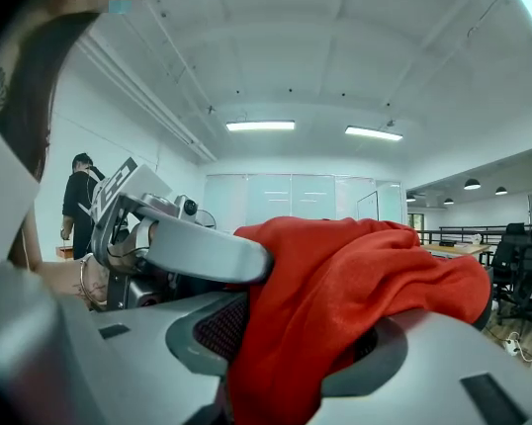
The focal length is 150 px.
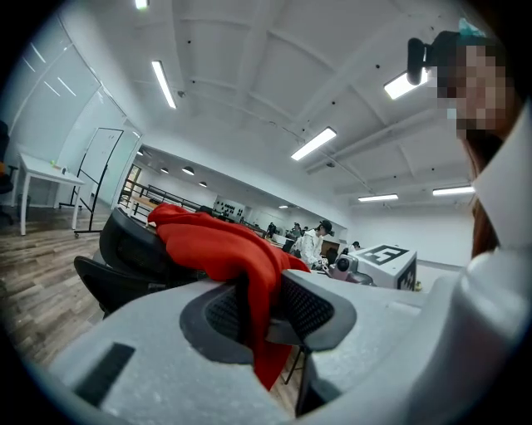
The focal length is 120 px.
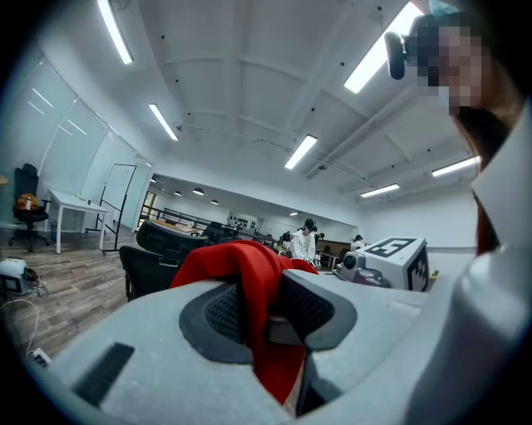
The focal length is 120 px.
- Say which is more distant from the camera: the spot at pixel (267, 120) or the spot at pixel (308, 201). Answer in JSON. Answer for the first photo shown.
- {"result": "spot at pixel (308, 201)"}
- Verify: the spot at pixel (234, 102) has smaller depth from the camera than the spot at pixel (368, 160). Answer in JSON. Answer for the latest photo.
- {"result": true}
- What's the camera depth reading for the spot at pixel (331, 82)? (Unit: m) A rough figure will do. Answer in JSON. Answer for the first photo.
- {"result_m": 2.2}
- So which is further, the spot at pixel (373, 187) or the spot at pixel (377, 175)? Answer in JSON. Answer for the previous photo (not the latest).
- {"result": "spot at pixel (373, 187)"}
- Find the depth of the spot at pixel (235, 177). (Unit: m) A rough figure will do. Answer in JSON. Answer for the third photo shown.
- {"result_m": 4.2}
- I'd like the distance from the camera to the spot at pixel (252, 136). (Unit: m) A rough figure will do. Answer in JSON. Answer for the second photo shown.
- {"result_m": 3.9}
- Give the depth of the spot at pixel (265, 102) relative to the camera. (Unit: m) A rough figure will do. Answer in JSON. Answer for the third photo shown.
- {"result_m": 2.4}
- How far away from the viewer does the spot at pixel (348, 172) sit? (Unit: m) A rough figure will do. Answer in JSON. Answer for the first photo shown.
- {"result_m": 3.5}
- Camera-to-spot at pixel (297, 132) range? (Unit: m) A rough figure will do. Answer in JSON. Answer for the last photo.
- {"result_m": 3.0}
